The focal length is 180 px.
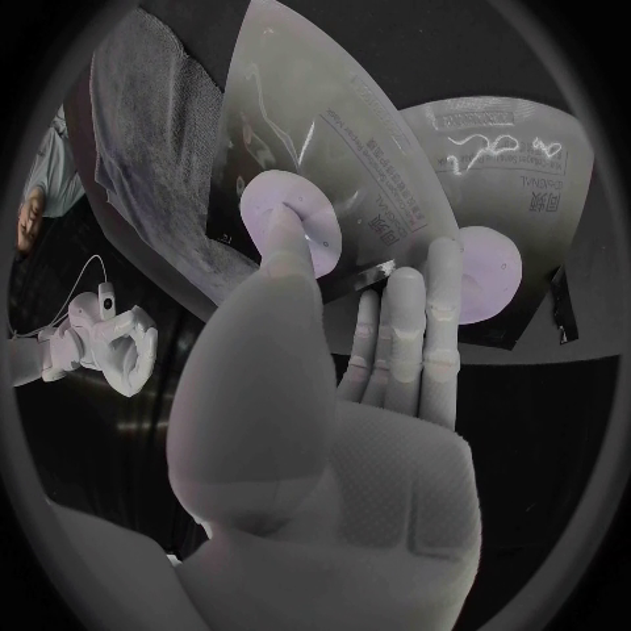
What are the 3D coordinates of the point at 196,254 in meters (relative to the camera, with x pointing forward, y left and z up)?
(0.204, 0.167, 0.069)

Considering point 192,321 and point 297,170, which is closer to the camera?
point 297,170

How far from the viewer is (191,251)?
0.203 metres

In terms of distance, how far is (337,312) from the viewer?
203mm

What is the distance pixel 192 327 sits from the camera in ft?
3.545

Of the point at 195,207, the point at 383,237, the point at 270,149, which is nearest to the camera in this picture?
the point at 270,149

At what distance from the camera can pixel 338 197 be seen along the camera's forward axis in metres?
0.093

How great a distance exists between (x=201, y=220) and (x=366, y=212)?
0.155 meters

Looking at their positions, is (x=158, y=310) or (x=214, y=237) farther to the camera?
(x=158, y=310)

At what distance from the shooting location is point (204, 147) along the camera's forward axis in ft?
0.272

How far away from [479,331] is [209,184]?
0.845ft

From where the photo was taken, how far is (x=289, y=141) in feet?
0.244

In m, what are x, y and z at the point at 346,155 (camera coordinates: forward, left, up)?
(0.073, -0.014, 0.063)

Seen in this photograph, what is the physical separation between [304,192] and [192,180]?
0.323 feet

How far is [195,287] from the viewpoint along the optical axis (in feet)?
1.074

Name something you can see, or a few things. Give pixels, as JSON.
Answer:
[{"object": "printed packet", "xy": [375, 146]}]

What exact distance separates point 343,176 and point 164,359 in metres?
1.432

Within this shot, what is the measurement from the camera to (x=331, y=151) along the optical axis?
74 millimetres
